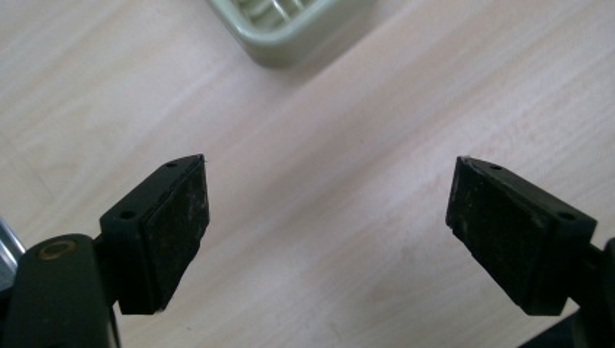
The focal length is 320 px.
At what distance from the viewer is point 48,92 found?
185 mm

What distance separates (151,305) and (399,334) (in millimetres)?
156

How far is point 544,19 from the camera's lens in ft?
0.544

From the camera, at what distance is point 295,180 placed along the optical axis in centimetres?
17.9

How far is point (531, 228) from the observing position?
7.0cm

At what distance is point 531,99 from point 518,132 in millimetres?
19

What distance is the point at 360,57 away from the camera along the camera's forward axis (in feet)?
0.566

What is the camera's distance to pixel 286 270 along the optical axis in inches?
7.21

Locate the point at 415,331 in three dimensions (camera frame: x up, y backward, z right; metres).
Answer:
(-0.092, -0.181, 0.064)

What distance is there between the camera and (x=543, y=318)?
0.577ft

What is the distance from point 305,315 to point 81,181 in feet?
0.510

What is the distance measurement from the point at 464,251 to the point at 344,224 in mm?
70

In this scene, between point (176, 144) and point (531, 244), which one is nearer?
point (531, 244)

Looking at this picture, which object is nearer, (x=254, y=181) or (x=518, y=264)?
(x=518, y=264)

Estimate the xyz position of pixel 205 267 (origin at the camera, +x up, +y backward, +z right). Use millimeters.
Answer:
(-56, -186, -60)

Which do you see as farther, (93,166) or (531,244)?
(93,166)

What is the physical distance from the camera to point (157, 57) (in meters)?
0.179

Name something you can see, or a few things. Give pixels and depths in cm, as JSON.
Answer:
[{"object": "dish", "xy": [290, 32], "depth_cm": 14.2}]
